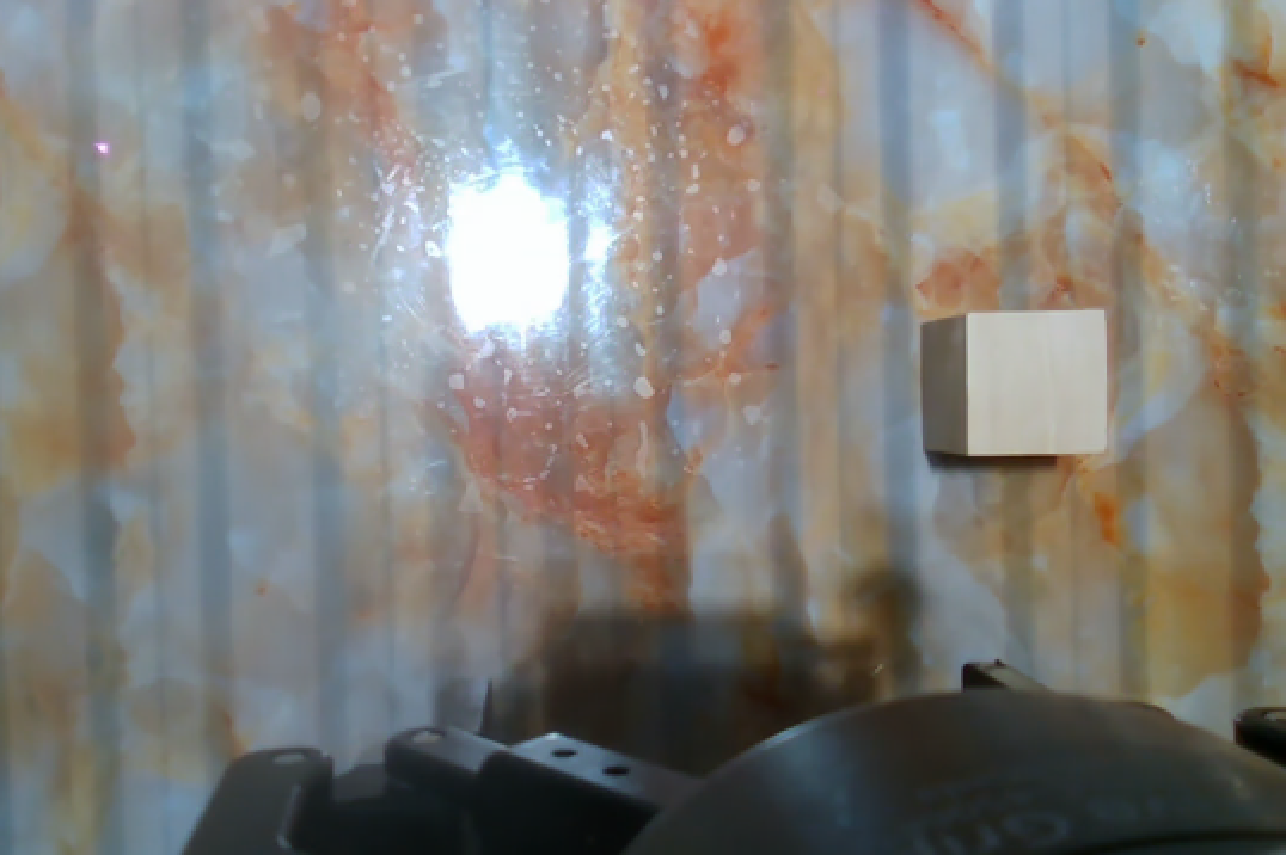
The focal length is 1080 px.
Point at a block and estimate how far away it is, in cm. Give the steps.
Position in the image: (1012, 364)
Endpoints: (1013, 314), (1013, 454)
Size in the image = 454 - 314 = 140 px
Actual size ~ 4.9 cm
Depth = focal length * actual size / size in the image = 1080 * 4.9 / 140 = 37.8 cm
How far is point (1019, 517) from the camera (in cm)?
42.8
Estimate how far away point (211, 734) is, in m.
0.430
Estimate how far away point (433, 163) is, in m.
0.426
